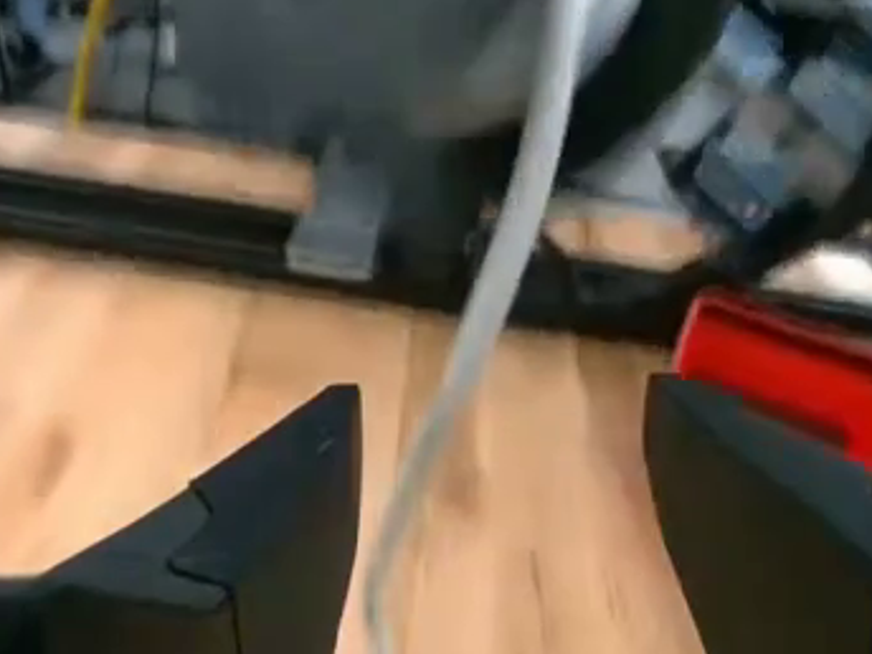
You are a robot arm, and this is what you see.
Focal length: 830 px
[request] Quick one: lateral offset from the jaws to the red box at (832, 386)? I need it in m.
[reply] 0.209 m to the right.
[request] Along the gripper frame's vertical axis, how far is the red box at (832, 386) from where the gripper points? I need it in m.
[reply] 0.151 m down.
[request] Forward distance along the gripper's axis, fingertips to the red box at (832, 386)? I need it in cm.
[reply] 29.9 cm.
